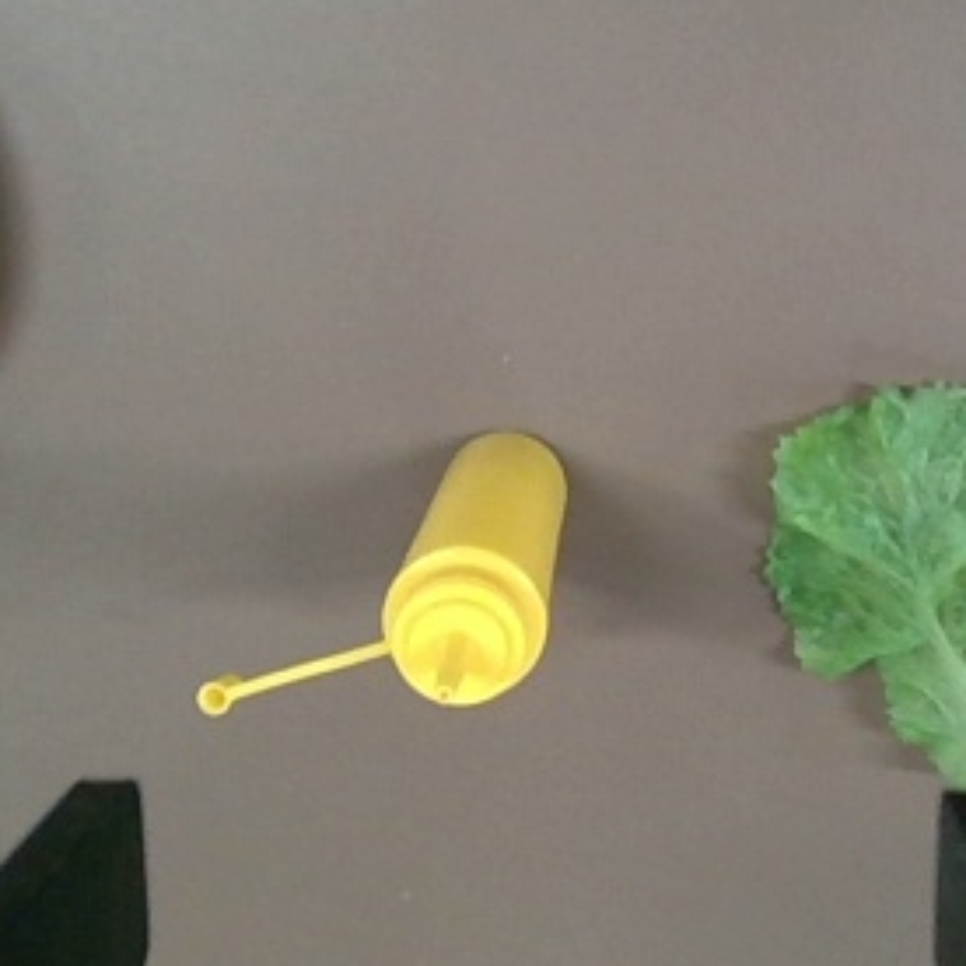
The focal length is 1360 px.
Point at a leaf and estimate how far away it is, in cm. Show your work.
Pixel: (918, 530)
Opposite edges: (910, 390), (918, 743)
Size in the image = √((918 − 910)² + (743 − 390)²) = 353 px
Actual size ≈ 13.5 cm
Distance from the camera = focal length × actual size / size in the image = 1360 × 13.5 / 353 = 52.0 cm
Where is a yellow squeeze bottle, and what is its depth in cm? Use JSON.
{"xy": [467, 603], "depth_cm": 37.5}
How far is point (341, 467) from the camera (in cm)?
52.5
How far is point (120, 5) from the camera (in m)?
0.50
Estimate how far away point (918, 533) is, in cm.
50.4
